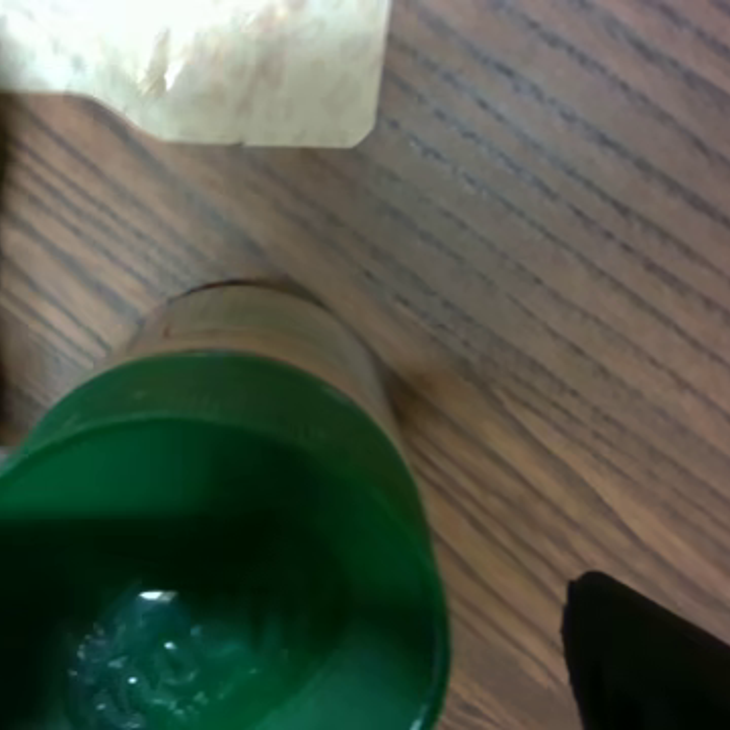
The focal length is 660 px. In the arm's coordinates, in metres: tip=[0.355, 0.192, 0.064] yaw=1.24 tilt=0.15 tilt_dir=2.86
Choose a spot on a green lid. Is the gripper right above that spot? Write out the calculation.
Green lid: at (187, 548)
Spot straight below the gripper: (280, 603)
Offset right in the image ≈ -0.011 m
Offset up in the image ≈ 0.019 m
Image right, in the arm's axes = (cos(yaw), sin(yaw)) = (cos(1.24), sin(1.24)) = (0.325, 0.946)
Image up, in the arm's axes = (-sin(yaw), cos(yaw)) = (-0.946, 0.325)
Move = offset right × image right + offset up × image up = -0.011 × (0.325, 0.946) + 0.019 × (-0.946, 0.325) = (-0.022, -0.004) m
Target = tip + move = (0.355, 0.192) + (-0.022, -0.004) = (0.333, 0.188) m
Distance to move = √((-0.022)² + (-0.004)²) = 0.022 m
Lined up (within 0.02 m)? 0.022 ≥ 0.02, so no
